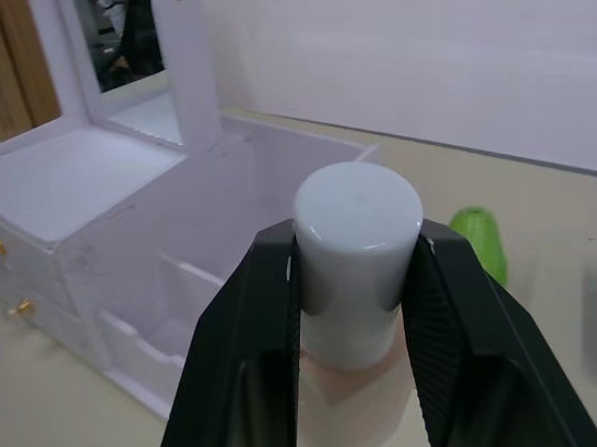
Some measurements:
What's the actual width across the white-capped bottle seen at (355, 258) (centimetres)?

Approx. 2.0 cm

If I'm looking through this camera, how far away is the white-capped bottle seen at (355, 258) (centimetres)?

Approx. 7.6 cm

